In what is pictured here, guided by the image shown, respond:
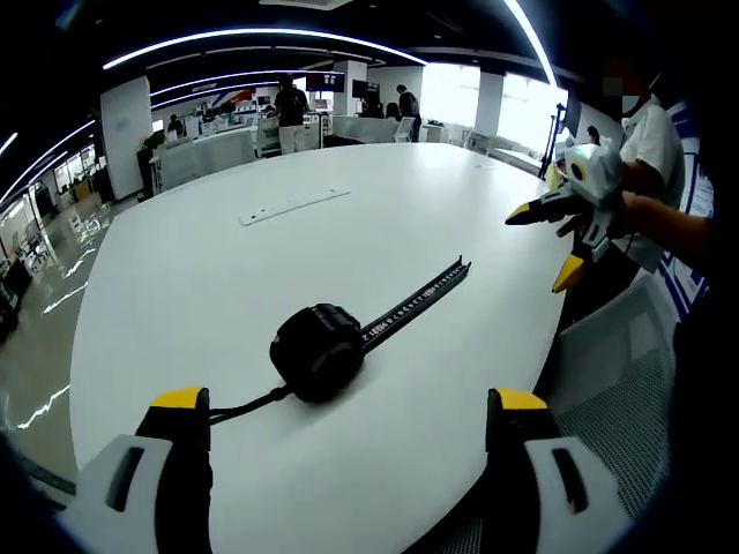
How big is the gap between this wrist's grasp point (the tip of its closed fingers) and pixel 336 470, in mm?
125

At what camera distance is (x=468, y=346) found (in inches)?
10.89

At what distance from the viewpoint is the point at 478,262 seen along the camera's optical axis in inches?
16.41

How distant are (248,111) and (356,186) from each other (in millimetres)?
6031

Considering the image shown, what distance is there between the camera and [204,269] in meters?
0.363

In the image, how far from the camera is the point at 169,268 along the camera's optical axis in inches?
14.21

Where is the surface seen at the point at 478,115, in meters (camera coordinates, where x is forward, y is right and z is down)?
(4.268, 2.827, -3.862)

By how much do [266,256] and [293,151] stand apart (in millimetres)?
2973

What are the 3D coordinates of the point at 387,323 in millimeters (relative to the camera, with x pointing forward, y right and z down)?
(294, 35, 53)

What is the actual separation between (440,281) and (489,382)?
171 mm

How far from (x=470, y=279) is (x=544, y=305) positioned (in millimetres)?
152

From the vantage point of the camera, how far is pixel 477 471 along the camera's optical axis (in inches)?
6.32

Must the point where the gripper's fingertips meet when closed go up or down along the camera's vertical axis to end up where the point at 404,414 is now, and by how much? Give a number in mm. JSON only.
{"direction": "down", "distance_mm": 76}

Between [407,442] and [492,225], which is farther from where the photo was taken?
[492,225]

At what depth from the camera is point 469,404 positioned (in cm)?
21.9

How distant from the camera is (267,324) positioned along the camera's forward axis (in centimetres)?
29.0

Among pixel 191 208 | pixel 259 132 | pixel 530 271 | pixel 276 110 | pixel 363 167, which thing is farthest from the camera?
pixel 259 132

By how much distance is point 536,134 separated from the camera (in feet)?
11.258

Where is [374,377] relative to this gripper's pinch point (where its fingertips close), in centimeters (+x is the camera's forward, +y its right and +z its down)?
(13.0, 1.4, 4.6)

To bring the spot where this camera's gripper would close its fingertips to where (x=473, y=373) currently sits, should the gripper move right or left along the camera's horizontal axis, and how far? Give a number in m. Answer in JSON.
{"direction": "right", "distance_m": 0.131}

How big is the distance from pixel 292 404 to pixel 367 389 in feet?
0.258

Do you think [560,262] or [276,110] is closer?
[560,262]

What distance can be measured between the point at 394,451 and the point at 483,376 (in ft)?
0.446

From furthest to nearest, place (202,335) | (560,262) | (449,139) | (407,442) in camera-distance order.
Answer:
(449,139), (560,262), (202,335), (407,442)

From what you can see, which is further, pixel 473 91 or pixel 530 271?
pixel 473 91

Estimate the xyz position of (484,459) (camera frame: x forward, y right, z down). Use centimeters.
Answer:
(16.9, 12.5, 17.9)

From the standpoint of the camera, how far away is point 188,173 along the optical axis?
0.797 metres
